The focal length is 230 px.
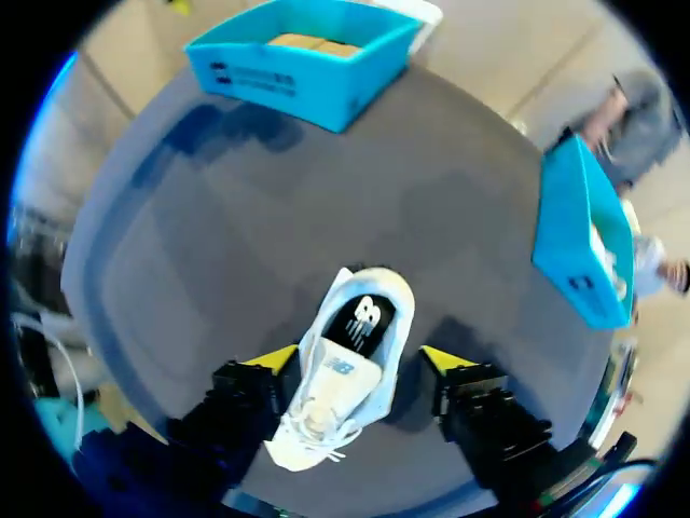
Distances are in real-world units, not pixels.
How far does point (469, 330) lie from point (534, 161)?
0.444 m

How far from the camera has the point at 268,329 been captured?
27.0 centimetres

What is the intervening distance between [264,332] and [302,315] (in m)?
0.057

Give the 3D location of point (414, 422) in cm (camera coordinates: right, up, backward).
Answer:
(8.2, -23.7, -27.7)

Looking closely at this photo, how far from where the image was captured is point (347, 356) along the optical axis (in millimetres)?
192

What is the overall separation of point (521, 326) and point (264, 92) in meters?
0.599

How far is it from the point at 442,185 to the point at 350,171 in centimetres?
14.7

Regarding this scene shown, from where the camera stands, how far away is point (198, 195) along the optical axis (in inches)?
10.92

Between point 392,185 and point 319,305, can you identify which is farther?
point 392,185

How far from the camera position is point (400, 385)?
0.283m

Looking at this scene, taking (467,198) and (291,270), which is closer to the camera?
(291,270)

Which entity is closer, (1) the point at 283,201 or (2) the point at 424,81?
(1) the point at 283,201

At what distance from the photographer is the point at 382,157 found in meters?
0.324

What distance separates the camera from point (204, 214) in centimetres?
27.6

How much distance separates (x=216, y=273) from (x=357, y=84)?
0.330m

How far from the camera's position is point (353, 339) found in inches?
9.86

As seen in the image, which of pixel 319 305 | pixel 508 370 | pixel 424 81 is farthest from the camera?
pixel 424 81

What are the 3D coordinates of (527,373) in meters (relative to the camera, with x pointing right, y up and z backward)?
(0.324, -0.210, -0.314)

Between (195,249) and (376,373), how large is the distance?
0.293 m

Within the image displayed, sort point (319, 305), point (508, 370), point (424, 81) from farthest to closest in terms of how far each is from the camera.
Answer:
point (424, 81) > point (508, 370) > point (319, 305)

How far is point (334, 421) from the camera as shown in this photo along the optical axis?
18.5 cm

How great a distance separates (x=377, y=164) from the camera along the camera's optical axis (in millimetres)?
321

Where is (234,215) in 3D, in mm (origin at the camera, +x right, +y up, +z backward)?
(-179, 71, -282)
